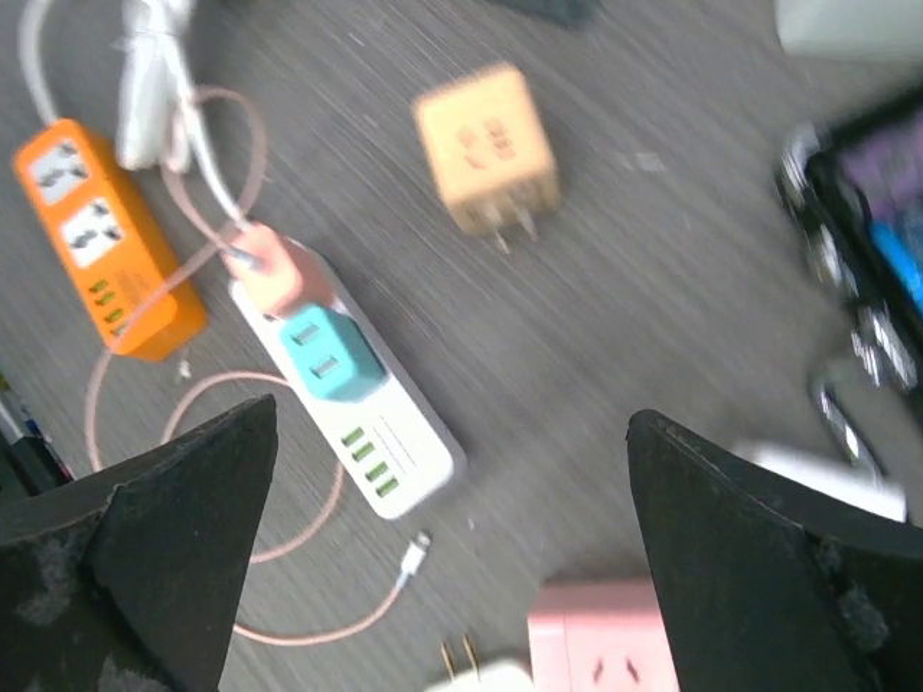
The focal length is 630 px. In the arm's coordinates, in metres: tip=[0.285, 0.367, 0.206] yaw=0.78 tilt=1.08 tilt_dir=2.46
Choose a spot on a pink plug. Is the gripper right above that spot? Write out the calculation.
Pink plug: at (600, 649)
Spot straight below the gripper: (530, 445)
Gap right in the image ≈ 0.034 m
Gap up in the image ≈ -0.085 m
Image right, in the arm's axes = (cos(yaw), sin(yaw)) = (cos(0.78), sin(0.78)) = (0.711, 0.703)
Image up, in the arm's axes = (-sin(yaw), cos(yaw)) = (-0.703, 0.711)
Move = gap right · image right + gap up · image up = 0.034 · (0.711, 0.703) + (-0.085) · (-0.703, 0.711) = (0.084, -0.037) m
New position = tip + move = (0.285, 0.367) + (0.084, -0.037) = (0.369, 0.330) m
Distance to move = √(0.084² + (-0.037)²) = 0.092 m
Lined up (within 0.02 m)? 0.092 ≥ 0.02, so no
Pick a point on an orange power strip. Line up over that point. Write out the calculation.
Orange power strip: at (116, 255)
Spot straight below the gripper: (530, 445)
Gap right in the image ≈ -0.237 m
Gap up in the image ≈ 0.109 m
Image right, in the arm's axes = (cos(yaw), sin(yaw)) = (cos(0.78), sin(0.78)) = (0.711, 0.703)
Image up, in the arm's axes = (-sin(yaw), cos(yaw)) = (-0.703, 0.711)
Move = gap right · image right + gap up · image up = -0.237 · (0.711, 0.703) + 0.109 · (-0.703, 0.711) = (-0.245, -0.089) m
New position = tip + move = (0.285, 0.367) + (-0.245, -0.089) = (0.040, 0.278) m
Distance to move = √((-0.245)² + (-0.089)²) = 0.261 m
Lined up before the move (within 0.02 m)? 0.261 ≥ 0.02, so no
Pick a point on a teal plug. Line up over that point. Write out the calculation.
Teal plug: at (329, 349)
Spot straight below the gripper: (530, 445)
Gap right in the image ≈ -0.081 m
Gap up in the image ≈ 0.041 m
Image right, in the arm's axes = (cos(yaw), sin(yaw)) = (cos(0.78), sin(0.78)) = (0.711, 0.703)
Image up, in the arm's axes = (-sin(yaw), cos(yaw)) = (-0.703, 0.711)
Move = gap right · image right + gap up · image up = -0.081 · (0.711, 0.703) + 0.041 · (-0.703, 0.711) = (-0.086, -0.028) m
New position = tip + move = (0.285, 0.367) + (-0.086, -0.028) = (0.199, 0.339) m
Distance to move = √((-0.086)² + (-0.028)²) = 0.090 m
Lined up before the move (within 0.02 m)? 0.090 ≥ 0.02, so no
